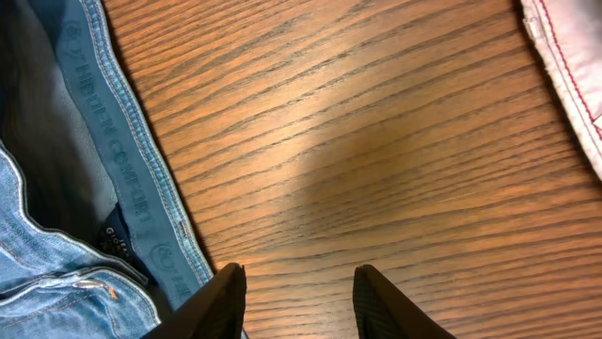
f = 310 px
(1) One statement says the jeans at x=103, y=260 is right of the image centre; another says it is left. Which should be accepted, the first or the second?
Solution: the second
(2) Would a gripper entering from the left border of the photo reach the off-white garment at x=562, y=22 sooner than one entering from the right border?
Solution: no
